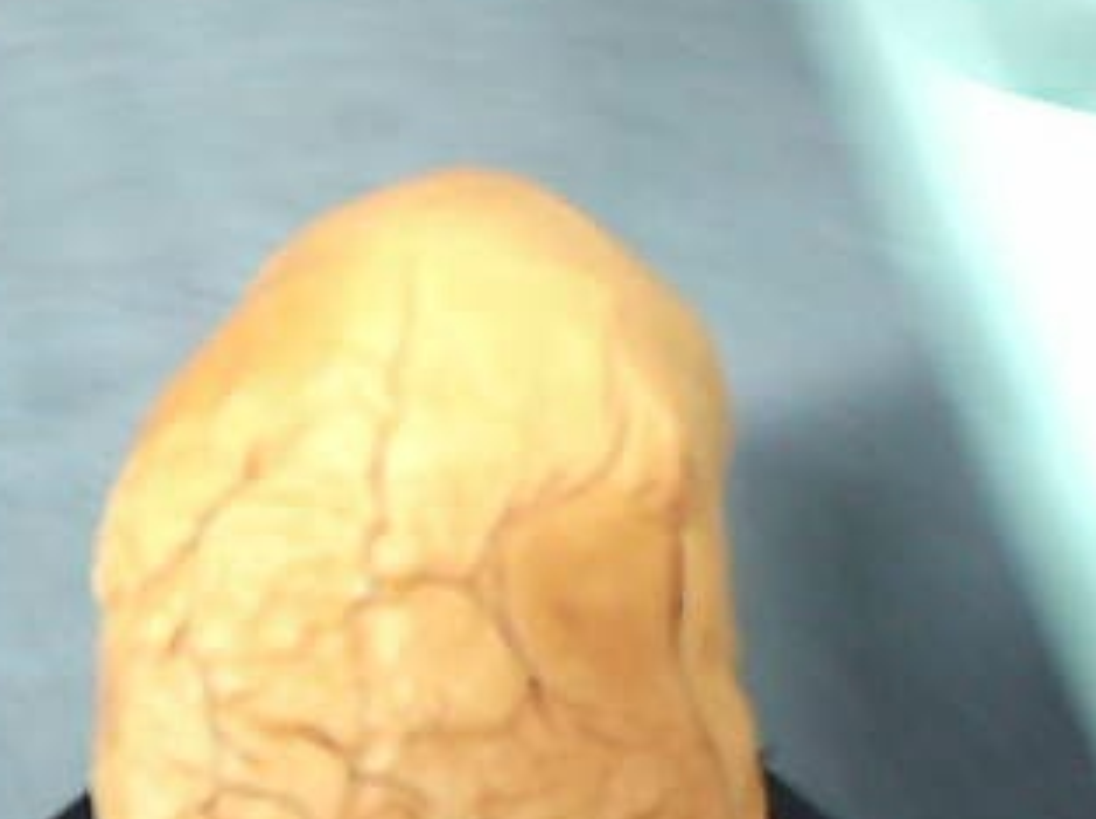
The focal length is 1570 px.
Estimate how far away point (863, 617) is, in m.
0.246
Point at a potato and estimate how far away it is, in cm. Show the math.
Pixel: (435, 792)
Edges: (97, 765), (747, 712)
Apparent size = sqrt((747 - 97)^2 + (765 - 712)^2) = 652 px
Actual size: about 4.7 cm
Distance from the camera = focal length * actual size / apparent size = 1570 * 4.7 / 652 = 11.3 cm
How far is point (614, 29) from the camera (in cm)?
25.2
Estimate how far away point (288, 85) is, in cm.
25.2
